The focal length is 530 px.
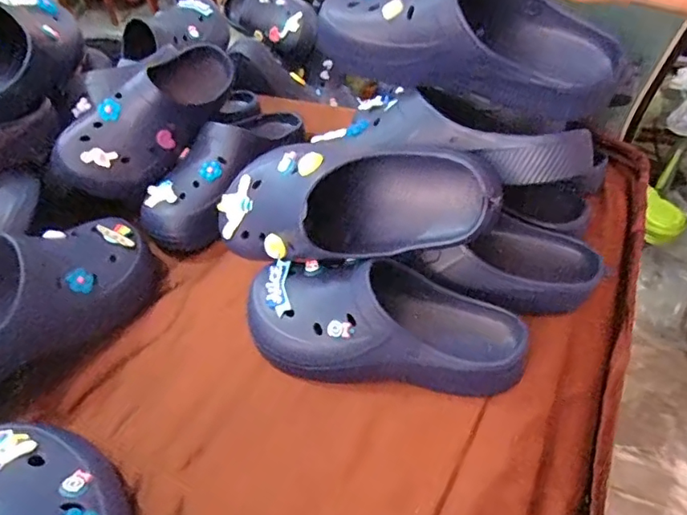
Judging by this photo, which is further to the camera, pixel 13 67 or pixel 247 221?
pixel 13 67

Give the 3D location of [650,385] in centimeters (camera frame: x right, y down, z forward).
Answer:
(67.6, 28.2, 116.4)

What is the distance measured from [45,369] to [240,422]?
194 mm

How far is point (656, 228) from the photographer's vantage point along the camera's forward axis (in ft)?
4.150

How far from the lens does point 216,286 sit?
58.8 cm

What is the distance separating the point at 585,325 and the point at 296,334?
275 mm

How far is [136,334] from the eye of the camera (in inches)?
21.68

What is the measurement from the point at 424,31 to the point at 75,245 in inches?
15.88

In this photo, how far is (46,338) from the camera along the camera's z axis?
494 millimetres

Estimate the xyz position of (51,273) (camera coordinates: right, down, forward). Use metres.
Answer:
(-0.274, 0.015, 0.497)

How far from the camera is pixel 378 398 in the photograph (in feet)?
1.536

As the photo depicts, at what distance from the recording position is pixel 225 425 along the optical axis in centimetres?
47.8

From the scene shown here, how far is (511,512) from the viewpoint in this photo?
396mm

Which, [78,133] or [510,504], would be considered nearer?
[510,504]

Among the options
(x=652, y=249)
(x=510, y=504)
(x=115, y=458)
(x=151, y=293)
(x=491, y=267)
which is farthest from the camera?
(x=652, y=249)

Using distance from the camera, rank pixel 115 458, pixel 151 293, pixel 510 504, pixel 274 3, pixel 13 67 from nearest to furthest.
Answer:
pixel 510 504, pixel 115 458, pixel 151 293, pixel 13 67, pixel 274 3

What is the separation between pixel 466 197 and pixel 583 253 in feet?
0.591

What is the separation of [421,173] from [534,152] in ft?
0.320

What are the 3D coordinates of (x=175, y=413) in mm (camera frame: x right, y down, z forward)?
(-156, 145, 492)

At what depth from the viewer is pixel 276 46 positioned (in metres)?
1.183

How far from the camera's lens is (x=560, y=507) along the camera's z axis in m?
0.401

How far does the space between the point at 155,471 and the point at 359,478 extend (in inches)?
6.74
